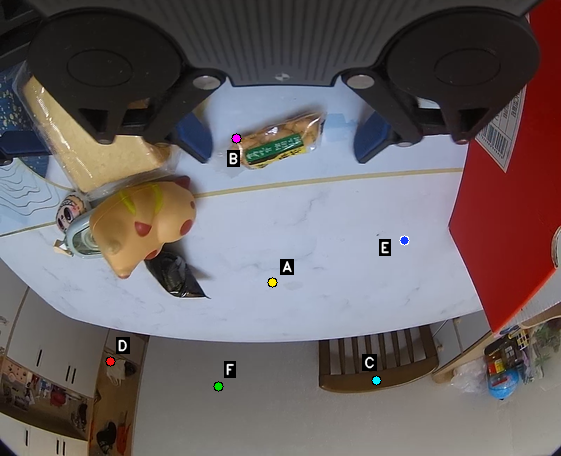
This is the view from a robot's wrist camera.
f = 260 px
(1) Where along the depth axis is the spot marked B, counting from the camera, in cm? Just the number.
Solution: 15.4
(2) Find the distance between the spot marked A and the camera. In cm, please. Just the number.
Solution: 26.9
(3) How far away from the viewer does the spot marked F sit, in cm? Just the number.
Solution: 92.2
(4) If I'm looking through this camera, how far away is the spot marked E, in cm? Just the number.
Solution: 22.4
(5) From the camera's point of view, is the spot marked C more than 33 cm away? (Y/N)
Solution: Y
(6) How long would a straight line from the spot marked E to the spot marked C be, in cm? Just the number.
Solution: 81.5
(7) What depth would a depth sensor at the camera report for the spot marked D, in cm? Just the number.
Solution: 200.3
